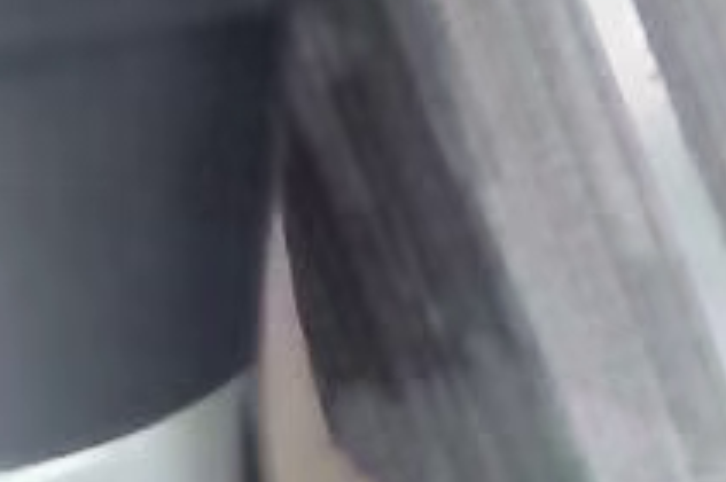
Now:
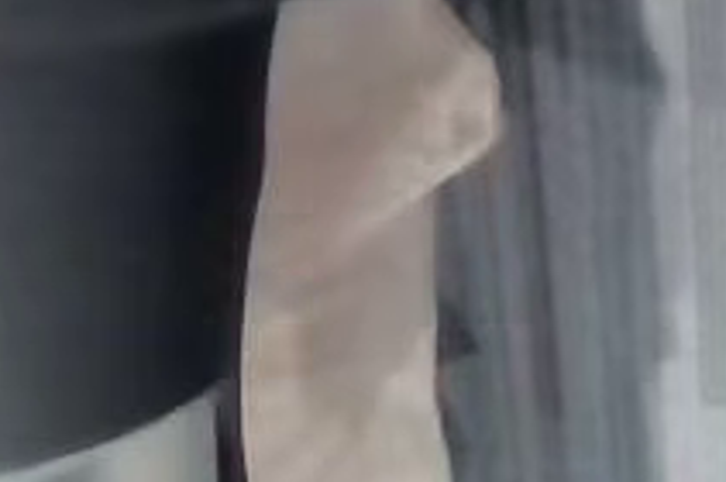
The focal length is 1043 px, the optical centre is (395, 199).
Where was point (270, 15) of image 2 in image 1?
on the gripper
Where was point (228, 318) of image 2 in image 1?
on the gripper
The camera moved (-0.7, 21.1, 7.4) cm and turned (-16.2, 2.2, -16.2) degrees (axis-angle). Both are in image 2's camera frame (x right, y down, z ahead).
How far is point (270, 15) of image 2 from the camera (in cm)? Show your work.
Match in image 1: it moves with the camera, so can't triangulate
Depth by eye ≈ 6.0 cm
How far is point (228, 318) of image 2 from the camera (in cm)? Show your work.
Match in image 1: it moves with the camera, so can't triangulate
Depth by eye ≈ 6.6 cm
